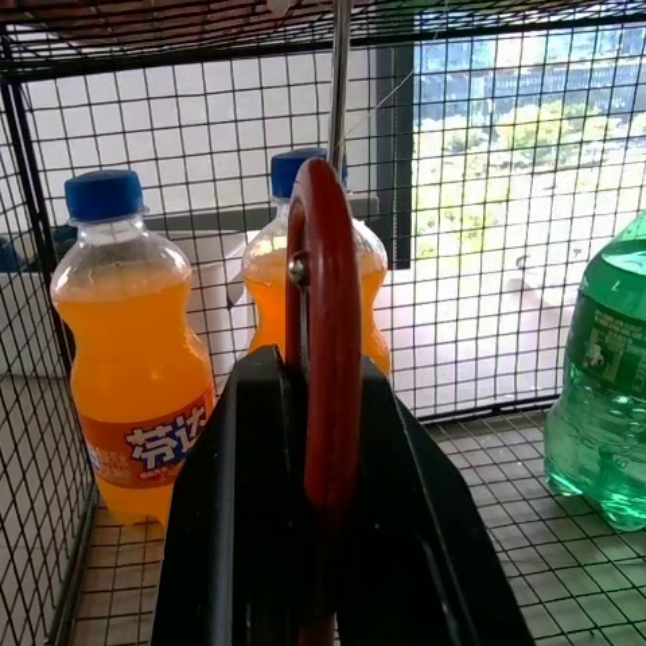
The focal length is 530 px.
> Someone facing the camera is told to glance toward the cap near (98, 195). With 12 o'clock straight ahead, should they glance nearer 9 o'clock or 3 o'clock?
3 o'clock
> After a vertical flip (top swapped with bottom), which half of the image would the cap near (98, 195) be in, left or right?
left
